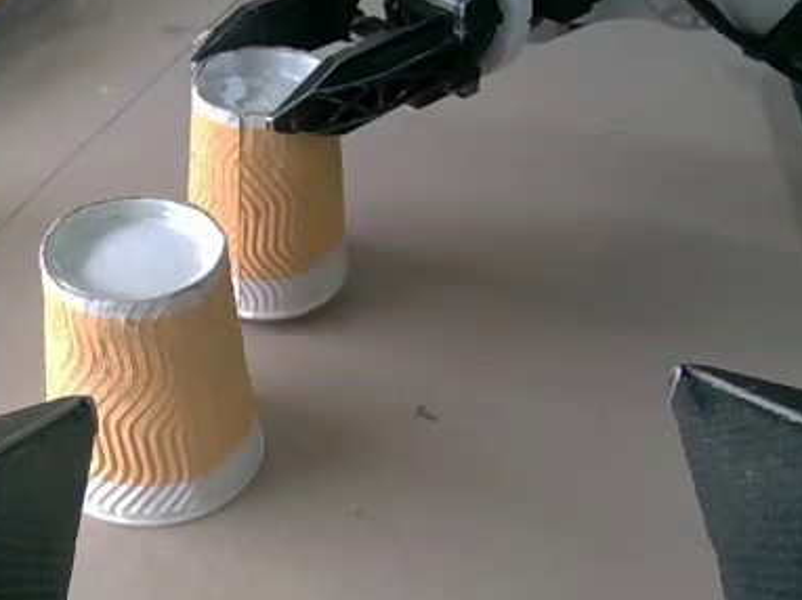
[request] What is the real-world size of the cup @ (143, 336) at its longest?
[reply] 10.3cm
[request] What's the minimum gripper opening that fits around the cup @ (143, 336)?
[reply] 5.9cm
